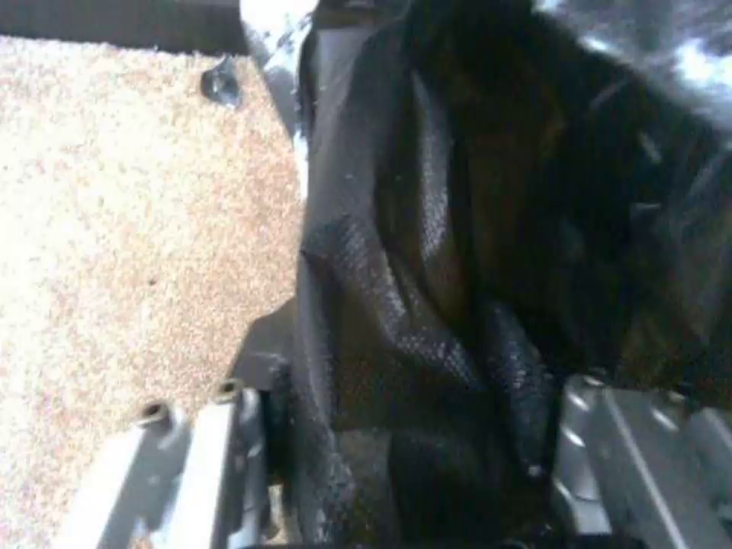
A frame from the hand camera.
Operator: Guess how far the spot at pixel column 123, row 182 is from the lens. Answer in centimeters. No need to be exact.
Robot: ~36 cm
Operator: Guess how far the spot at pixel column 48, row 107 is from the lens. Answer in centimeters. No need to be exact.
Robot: ~37 cm
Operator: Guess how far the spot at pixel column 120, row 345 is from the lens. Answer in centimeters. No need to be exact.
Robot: ~33 cm
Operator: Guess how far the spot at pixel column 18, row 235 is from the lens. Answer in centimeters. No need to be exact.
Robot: ~34 cm
